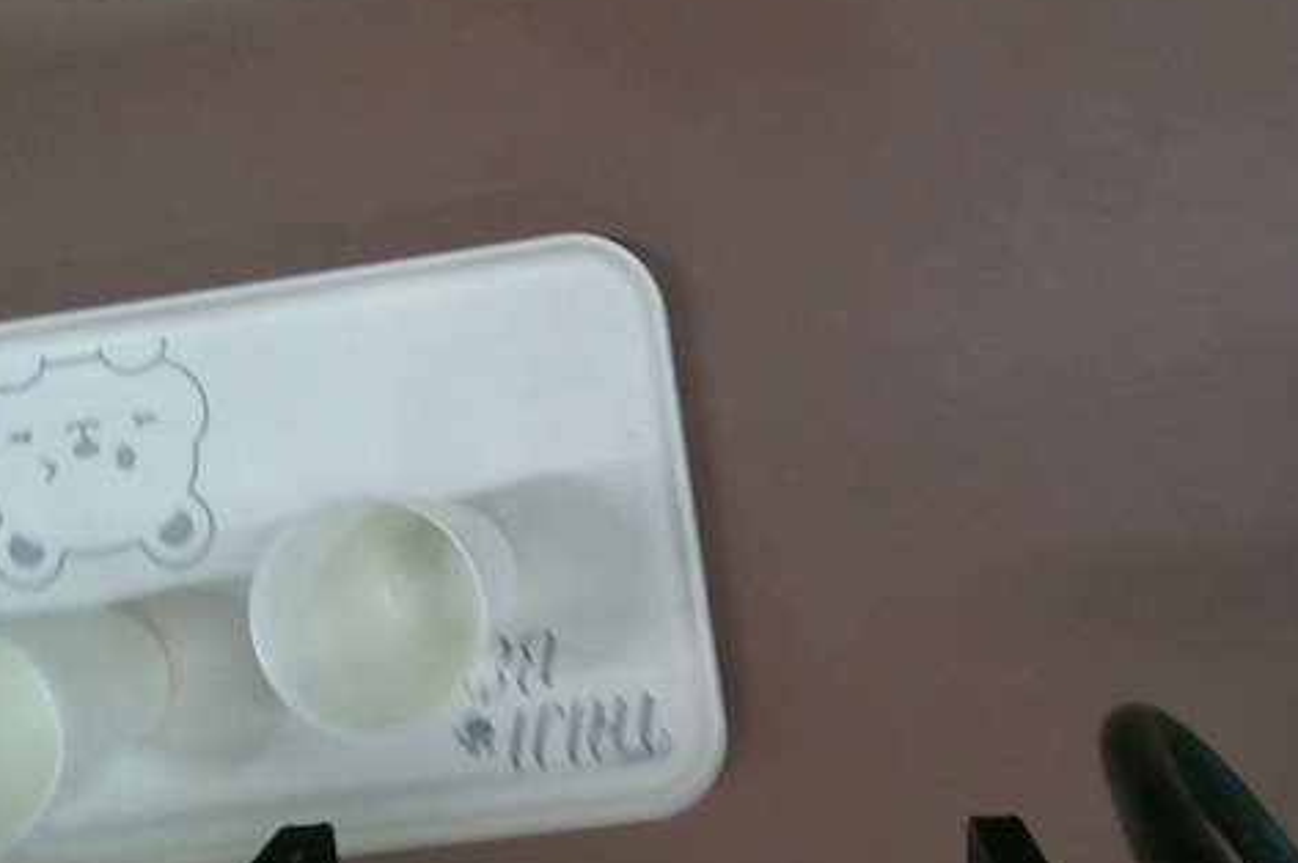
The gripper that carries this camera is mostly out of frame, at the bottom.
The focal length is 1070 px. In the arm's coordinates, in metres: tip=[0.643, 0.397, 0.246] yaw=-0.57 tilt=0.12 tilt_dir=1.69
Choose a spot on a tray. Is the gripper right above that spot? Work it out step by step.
Tray: pixel (444, 372)
Going straight down, the gripper lands at: (735, 584)
Gap right in the image: about -0.111 m
Gap up in the image: about 0.083 m
Image right, in the arm's axes = (cos(yaw), sin(yaw)) = (cos(-0.57), sin(-0.57)) = (0.842, -0.540)
Image up, in the arm's axes = (-sin(yaw), cos(yaw)) = (0.540, 0.842)
Move = gap right * image right + gap up * image up = -0.111 * (0.842, -0.540) + 0.083 * (0.540, 0.842) = (-0.049, 0.130) m
New position = tip + move = (0.643, 0.397) + (-0.049, 0.130) = (0.594, 0.527) m
Length of the move = sqrt((-0.049)^2 + 0.130^2) = 0.139 m
Lined up (within 0.02 m)? 0.139 >= 0.02, so no
